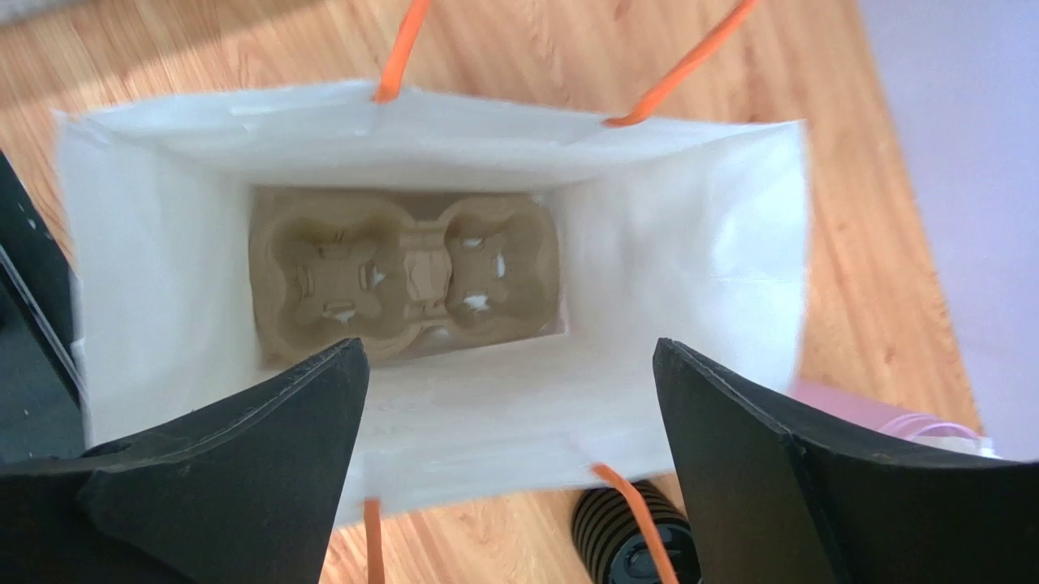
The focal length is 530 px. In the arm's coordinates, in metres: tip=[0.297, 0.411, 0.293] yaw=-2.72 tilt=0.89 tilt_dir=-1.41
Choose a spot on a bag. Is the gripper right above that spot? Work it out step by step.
Bag: at (672, 195)
Where the gripper would land: (413, 302)
Gap right in the image ≈ 0.102 m
Gap up in the image ≈ 0.057 m
Image right, in the arm's axes = (cos(yaw), sin(yaw)) = (cos(-2.72), sin(-2.72)) = (-0.912, -0.409)
Image up, in the arm's axes = (-sin(yaw), cos(yaw)) = (0.409, -0.912)
Move = gap right × image right + gap up × image up = 0.102 × (-0.912, -0.409) + 0.057 × (0.409, -0.912) = (-0.070, -0.094) m
Target = tip + move = (0.297, 0.411) + (-0.070, -0.094) = (0.227, 0.317) m
Distance to move = √((-0.070)² + (-0.094)²) = 0.117 m
Lined up (within 0.02 m)? 0.117 ≥ 0.02, so no
